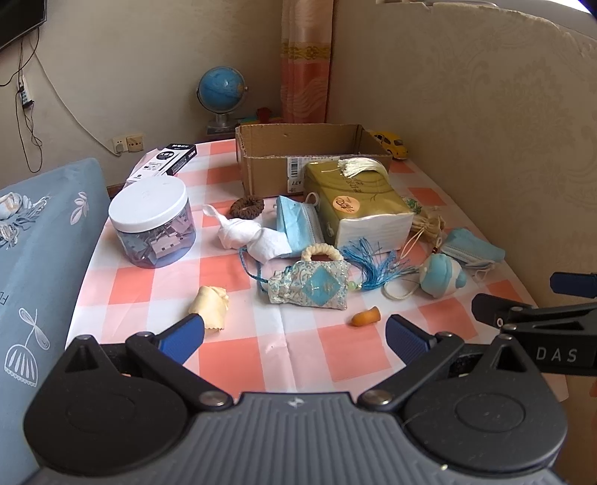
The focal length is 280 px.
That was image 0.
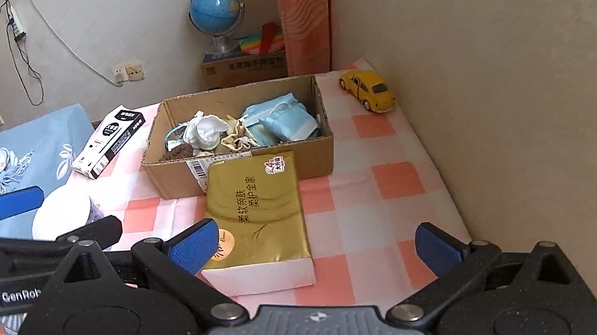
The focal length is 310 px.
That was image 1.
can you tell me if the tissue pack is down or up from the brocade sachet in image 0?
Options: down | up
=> up
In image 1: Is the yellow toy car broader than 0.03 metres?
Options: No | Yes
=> Yes
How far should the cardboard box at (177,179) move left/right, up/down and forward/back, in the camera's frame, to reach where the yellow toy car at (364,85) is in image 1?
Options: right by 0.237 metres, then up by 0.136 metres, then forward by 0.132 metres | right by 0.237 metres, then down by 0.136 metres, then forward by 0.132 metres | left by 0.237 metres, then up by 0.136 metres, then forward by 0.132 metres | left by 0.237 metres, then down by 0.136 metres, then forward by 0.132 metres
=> right by 0.237 metres, then up by 0.136 metres, then forward by 0.132 metres
